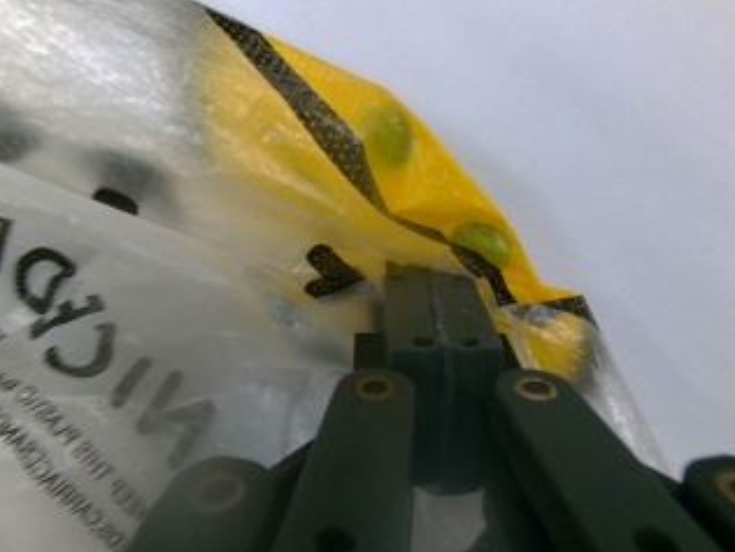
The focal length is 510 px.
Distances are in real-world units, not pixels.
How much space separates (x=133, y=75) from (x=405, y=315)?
87mm

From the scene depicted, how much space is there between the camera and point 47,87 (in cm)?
11.8

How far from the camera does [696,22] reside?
139mm

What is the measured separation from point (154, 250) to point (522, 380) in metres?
0.086

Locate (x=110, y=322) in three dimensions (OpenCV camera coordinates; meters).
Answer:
(-0.055, 0.010, 0.108)

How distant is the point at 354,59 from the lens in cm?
14.3

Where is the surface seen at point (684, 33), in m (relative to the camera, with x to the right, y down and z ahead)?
(0.088, -0.067, 0.138)

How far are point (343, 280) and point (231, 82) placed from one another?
0.053 meters

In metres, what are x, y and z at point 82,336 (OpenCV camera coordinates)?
(-0.059, 0.013, 0.105)

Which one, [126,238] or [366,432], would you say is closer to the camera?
[366,432]

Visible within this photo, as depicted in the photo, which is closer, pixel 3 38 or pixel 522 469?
pixel 522 469

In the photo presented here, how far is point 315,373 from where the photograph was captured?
12.1cm

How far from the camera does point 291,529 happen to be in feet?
0.161

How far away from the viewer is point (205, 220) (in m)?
0.124

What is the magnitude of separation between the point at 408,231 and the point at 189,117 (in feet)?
0.192

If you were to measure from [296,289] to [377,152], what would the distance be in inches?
1.54

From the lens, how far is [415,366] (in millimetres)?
82

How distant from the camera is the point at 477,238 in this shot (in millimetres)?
115

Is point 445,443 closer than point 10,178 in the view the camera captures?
Yes

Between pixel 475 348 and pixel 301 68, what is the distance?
0.243 feet

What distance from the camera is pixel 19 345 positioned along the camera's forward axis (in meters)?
0.100
